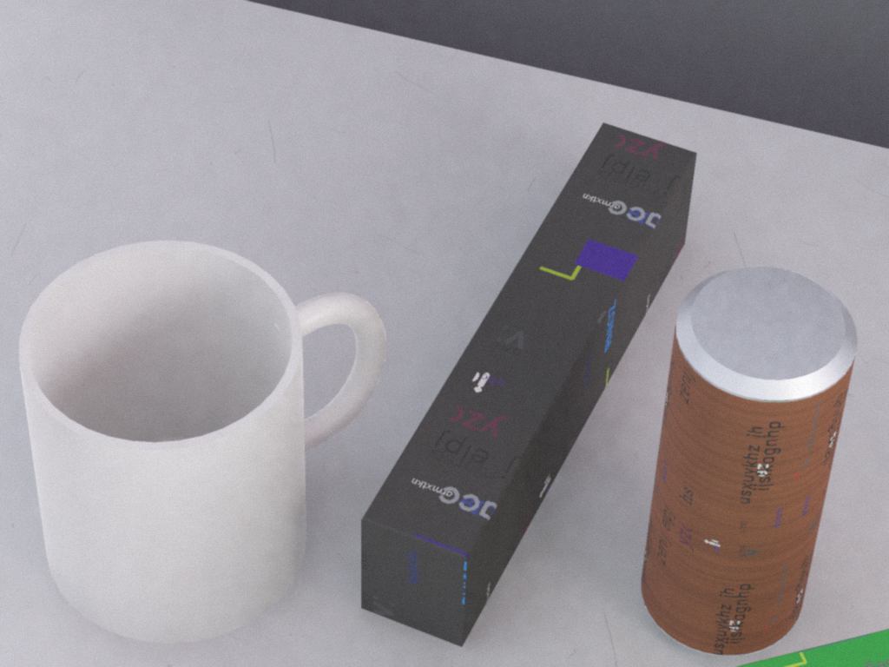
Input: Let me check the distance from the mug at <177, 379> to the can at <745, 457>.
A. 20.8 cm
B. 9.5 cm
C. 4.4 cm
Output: A
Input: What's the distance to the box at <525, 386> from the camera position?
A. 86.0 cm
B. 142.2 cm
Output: A
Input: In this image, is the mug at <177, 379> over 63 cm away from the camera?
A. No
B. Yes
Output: B
